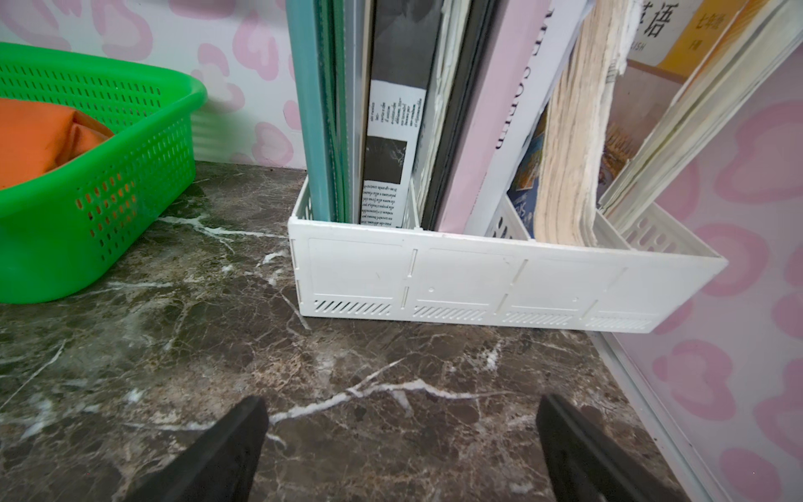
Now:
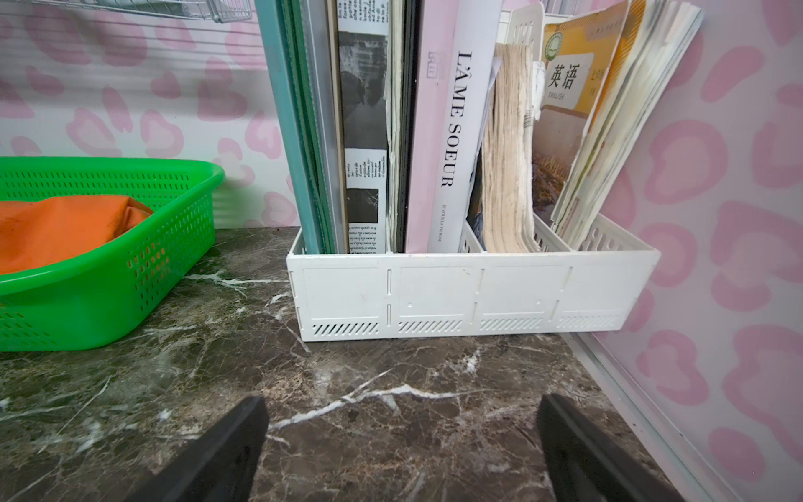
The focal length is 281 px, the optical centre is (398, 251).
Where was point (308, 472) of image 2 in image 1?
[308, 481]
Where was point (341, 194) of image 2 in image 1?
[360, 142]
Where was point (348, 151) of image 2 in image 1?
[375, 84]
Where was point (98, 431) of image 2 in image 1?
[49, 411]
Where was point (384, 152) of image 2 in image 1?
[422, 92]
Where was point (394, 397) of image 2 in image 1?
[406, 393]
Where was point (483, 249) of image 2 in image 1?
[530, 235]
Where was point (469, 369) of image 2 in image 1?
[490, 366]
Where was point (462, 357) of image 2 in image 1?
[482, 351]
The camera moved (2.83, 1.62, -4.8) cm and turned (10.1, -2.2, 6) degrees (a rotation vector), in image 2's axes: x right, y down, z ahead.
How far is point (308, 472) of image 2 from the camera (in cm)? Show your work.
Same point in image 1: (308, 481)
Lens distortion: small, but non-square pixels can throw off triangulation
Depth by eye ≈ 18.4 cm
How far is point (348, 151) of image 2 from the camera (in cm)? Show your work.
Same point in image 1: (375, 84)
Lens distortion: small, but non-square pixels can throw off triangulation
Depth by eye ≈ 25.0 cm
